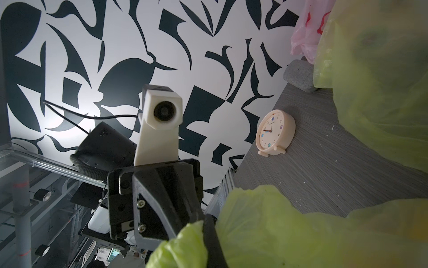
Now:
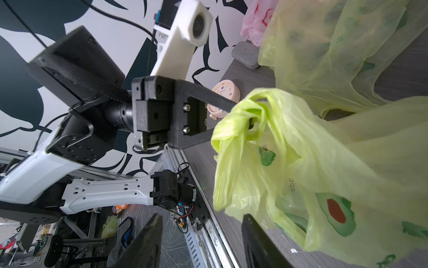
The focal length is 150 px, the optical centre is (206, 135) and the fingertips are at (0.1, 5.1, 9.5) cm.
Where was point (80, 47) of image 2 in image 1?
[92, 143]
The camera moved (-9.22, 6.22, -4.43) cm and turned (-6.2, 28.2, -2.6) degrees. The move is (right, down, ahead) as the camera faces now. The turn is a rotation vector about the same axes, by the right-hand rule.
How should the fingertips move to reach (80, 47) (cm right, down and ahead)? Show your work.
Match in image 1: (92, 143)
Lens distortion: small
Corrected for the turn = (92, 143) rotated by (6.2, -28.2, 2.6) degrees = (-123, 113)
Shift in x = -123 - 80 = -203 px
Pixels from centre = -123 - 206 = -329 px
Depth = (focal length × move right - pixels from centre × move ahead) / shift = (150 × (-9.22) - (-329) × (-4.43)) / (-203) = (-1383 - 1457.47) / (-203) = -2840.47 / (-203) = 14.0 cm
Right of the camera ≈ -11.8 cm
Down from the camera ≈ -7.6 cm
Offset = (right, down, depth) - fingertips = (-11.8, -7.6, 14.0) - (0.1, 5.1, 9.5) = (-11.9, -12.7, 4.5) cm
If I closed now, would that point be between the fingertips? no
